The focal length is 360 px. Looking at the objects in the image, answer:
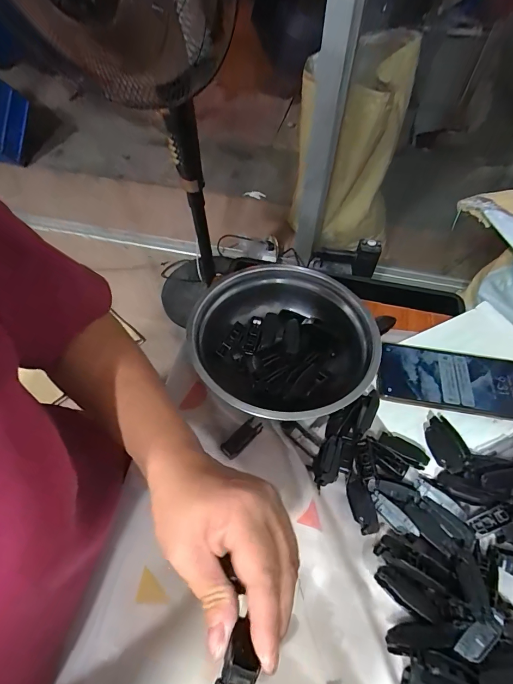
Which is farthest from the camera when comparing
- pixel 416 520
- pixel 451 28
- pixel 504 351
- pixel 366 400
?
pixel 451 28

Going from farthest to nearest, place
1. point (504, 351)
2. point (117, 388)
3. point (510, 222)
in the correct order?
point (510, 222), point (504, 351), point (117, 388)

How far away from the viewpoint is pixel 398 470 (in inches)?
14.05

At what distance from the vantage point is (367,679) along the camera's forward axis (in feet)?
0.89

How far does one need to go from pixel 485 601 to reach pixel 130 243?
1403mm

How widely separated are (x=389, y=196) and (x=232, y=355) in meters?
1.06

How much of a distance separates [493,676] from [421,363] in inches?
10.58

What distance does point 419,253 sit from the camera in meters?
1.32

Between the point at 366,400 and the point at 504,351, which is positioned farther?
the point at 504,351

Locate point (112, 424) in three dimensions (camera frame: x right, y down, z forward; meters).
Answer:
(-0.115, 0.066, 0.288)

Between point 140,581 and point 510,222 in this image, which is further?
point 510,222

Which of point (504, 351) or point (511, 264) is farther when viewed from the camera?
point (511, 264)

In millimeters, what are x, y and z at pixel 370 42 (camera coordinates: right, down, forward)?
(306, -807, 972)

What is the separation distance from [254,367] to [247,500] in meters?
0.22

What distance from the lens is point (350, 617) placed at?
294 millimetres

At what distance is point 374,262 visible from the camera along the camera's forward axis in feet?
3.77

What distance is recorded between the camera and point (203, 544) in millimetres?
200

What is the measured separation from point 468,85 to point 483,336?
1609 millimetres

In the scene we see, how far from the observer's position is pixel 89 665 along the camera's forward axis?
0.26 m

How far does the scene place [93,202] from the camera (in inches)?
65.21

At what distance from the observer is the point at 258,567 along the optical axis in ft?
0.61

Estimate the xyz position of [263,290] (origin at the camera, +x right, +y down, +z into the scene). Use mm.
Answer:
(9, -65, 458)

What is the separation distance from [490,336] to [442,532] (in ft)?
0.80
